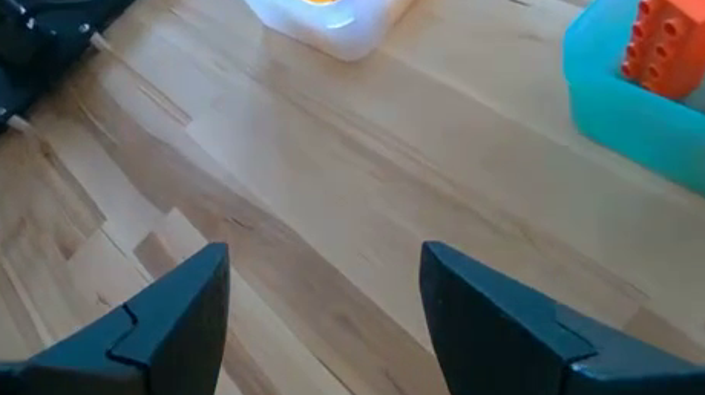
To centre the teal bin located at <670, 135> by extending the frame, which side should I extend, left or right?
right
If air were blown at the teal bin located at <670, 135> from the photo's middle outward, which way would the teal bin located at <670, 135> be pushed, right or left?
right
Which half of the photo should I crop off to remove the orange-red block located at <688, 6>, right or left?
right
